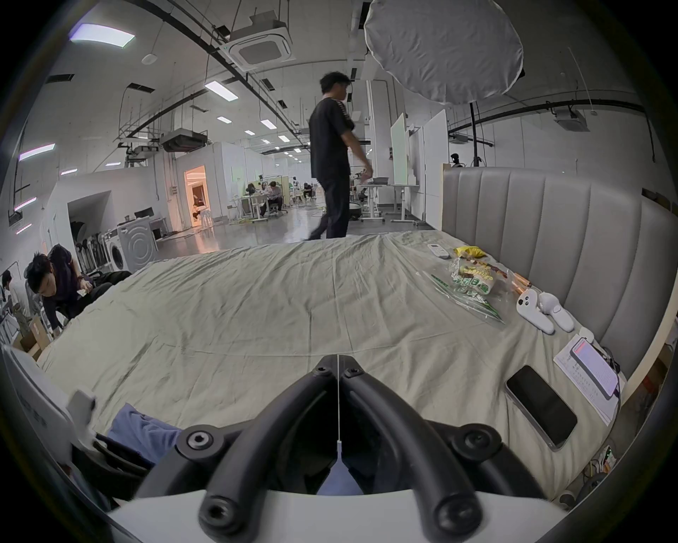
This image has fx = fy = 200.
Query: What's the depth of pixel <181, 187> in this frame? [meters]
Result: 5.38 metres
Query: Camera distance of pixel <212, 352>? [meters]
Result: 0.33 metres
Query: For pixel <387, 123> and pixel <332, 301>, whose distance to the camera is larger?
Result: pixel <387, 123>
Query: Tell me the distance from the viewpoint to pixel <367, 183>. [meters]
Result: 3.87 metres
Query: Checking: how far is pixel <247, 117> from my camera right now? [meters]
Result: 5.31 metres
